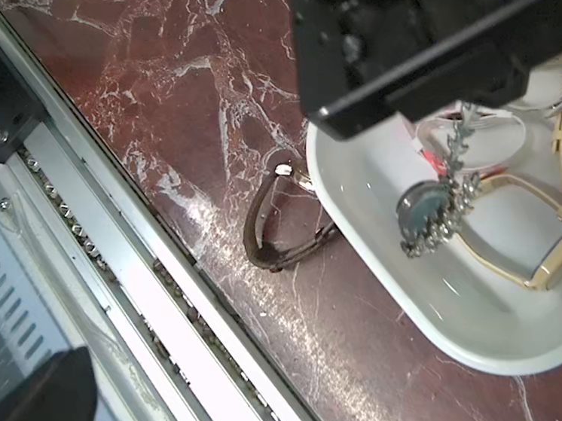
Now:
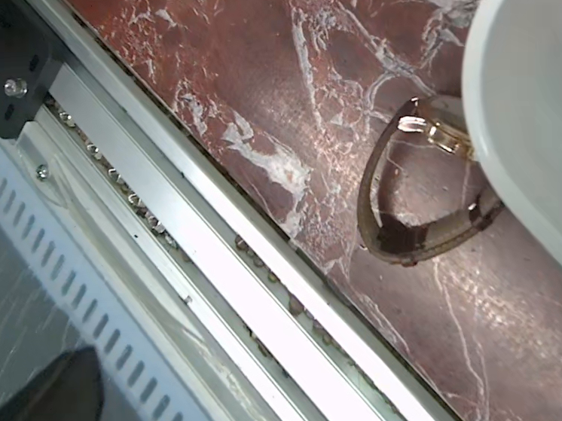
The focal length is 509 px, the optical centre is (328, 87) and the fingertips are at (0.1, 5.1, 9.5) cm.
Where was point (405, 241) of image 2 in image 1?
[274, 256]
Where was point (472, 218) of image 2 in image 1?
[318, 237]
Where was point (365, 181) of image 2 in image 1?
[253, 216]
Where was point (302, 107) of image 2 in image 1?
[218, 165]
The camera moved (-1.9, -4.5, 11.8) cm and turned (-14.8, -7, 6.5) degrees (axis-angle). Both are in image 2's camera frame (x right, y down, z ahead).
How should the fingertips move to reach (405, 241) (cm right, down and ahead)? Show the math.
In image 1: (274, 256)
Lens distortion: small
With the camera's turn undone = (274, 256) rotated by (14.8, 7, -6.5) degrees = (349, 120)
Disparity in y = 120 − 241 = -121 px
Pixels from centre = 120 − 87 = 33 px
Depth = (focal length × move down − pixels from centre × move ahead) ÷ disparity = (509 × (-4.5) − 33 × 11.8) ÷ (-121) = (-2290.5 − 389.4) ÷ (-121) = -2679.9 ÷ (-121) = 22.1 cm
Right of the camera ≈ 3.3 cm
Down from the camera ≈ 6.3 cm
From the fingertips = (right, down, depth) − fingertips = (3.3, 6.3, 22.1) − (0.1, 5.1, 9.5) = (3.2, 1.2, 12.6) cm
Is that point where the fingertips would close? no
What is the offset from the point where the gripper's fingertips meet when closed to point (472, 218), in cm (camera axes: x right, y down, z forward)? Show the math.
In image 1: (318, 237)
Lens distortion: small
With the camera's turn undone = (318, 237) rotated by (14.8, 7, -6.5) degrees = (389, 99)
Disparity in y = 99 − 218 = -119 px
Pixels from centre = 99 − 87 = 12 px
Depth = (focal length × move down − pixels from centre × move ahead) ÷ disparity = (509 × (-4.5) − 12 × 11.8) ÷ (-119) = (-2290.5 − 141.6) ÷ (-119) = -2432.1 ÷ (-119) = 20.4 cm
Right of the camera ≈ 5.8 cm
Down from the camera ≈ 4.9 cm
From the fingertips = (right, down, depth) − fingertips = (5.8, 4.9, 20.4) − (0.1, 5.1, 9.5) = (5.7, -0.2, 10.9) cm
Is that point where the fingertips would close? no
